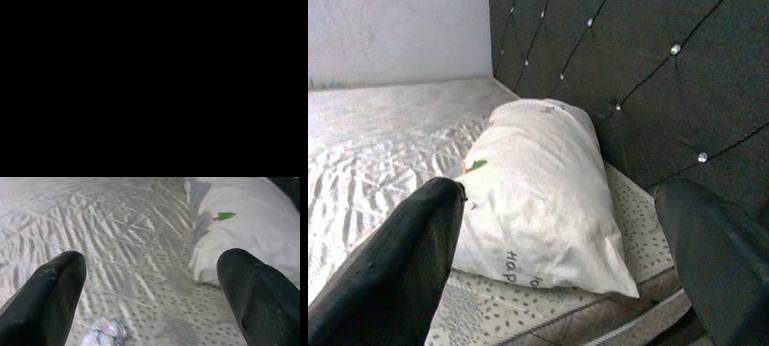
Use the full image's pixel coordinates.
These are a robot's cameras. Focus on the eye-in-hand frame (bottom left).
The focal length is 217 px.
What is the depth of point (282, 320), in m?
0.061
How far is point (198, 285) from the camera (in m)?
0.562
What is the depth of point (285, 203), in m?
0.611
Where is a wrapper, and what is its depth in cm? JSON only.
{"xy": [104, 344], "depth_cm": 39.9}
